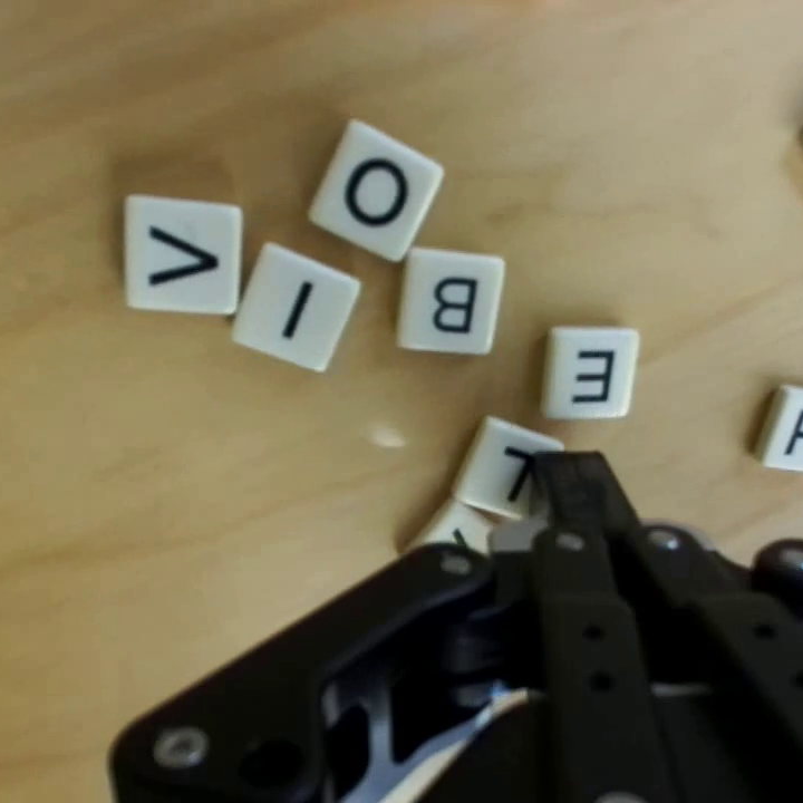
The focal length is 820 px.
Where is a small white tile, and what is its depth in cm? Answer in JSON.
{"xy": [379, 187], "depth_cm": 14.1}
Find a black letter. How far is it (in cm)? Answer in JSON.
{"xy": [448, 282], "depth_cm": 15.0}
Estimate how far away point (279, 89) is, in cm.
13.5
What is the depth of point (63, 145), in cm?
13.0
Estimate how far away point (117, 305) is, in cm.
14.1
